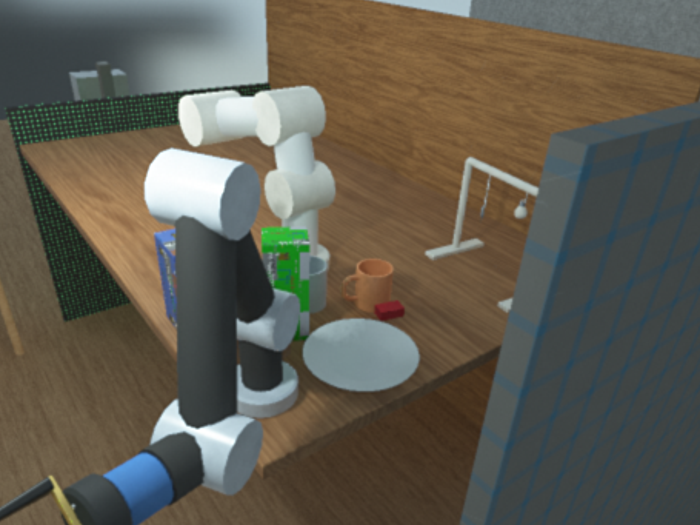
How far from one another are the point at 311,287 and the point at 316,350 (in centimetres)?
14.3

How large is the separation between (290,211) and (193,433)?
611 mm

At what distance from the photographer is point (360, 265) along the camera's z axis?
3.721ft

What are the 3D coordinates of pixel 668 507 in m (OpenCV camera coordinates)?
(0.495, 0.381, 0.843)

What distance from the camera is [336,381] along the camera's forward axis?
3.007ft

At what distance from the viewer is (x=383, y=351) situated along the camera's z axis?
1.006m

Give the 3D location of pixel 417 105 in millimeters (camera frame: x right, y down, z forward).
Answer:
(199, -459, 1683)

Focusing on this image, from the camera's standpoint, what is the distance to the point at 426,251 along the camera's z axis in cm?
134.1

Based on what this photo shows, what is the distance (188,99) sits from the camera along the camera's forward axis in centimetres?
116.1

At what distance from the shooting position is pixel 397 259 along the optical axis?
4.342 ft

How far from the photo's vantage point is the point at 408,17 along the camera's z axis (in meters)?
1.626

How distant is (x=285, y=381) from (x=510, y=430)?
0.584 metres

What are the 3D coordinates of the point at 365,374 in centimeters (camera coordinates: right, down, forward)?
(2.6, 19.2, 94.8)

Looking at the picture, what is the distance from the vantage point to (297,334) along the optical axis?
102.3 cm

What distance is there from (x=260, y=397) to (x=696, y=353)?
1.892 feet

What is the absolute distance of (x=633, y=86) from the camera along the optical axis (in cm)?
116.3
